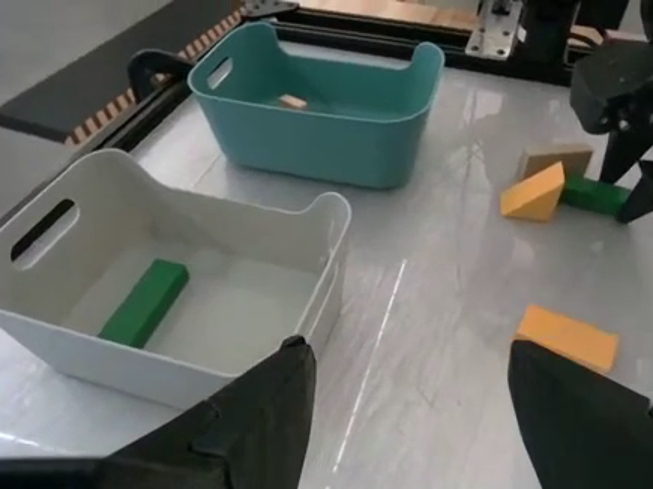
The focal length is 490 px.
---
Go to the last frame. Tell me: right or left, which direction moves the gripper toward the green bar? Left
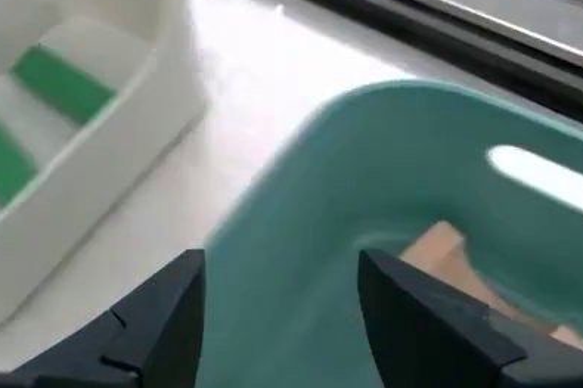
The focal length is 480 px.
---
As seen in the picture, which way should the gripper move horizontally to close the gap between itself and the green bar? Left
